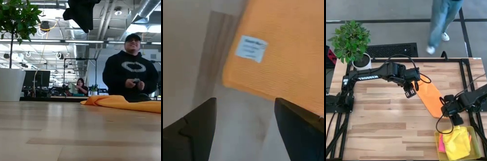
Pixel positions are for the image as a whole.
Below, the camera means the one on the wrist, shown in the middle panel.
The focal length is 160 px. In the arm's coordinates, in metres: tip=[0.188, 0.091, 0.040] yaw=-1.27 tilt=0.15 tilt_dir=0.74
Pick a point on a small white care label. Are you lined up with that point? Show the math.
Small white care label: pixel (251, 49)
Spot straight below the gripper: (244, 83)
Gap right in the image ≈ 0.005 m
Gap up in the image ≈ 0.034 m
Image right, in the arm's axes = (cos(yaw), sin(yaw)) = (cos(-1.27), sin(-1.27)) = (0.296, -0.955)
Image up, in the arm's axes = (-sin(yaw), cos(yaw)) = (0.955, 0.296)
Move = gap right * image right + gap up * image up = 0.005 * (0.296, -0.955) + 0.034 * (0.955, 0.296) = (0.034, 0.005) m
New position = tip + move = (0.188, 0.091) + (0.034, 0.005) = (0.222, 0.096) m
Distance to move = sqrt(0.034^2 + 0.005^2) = 0.034 m
Lined up (within 0.02 m)? 0.034 >= 0.02, so no
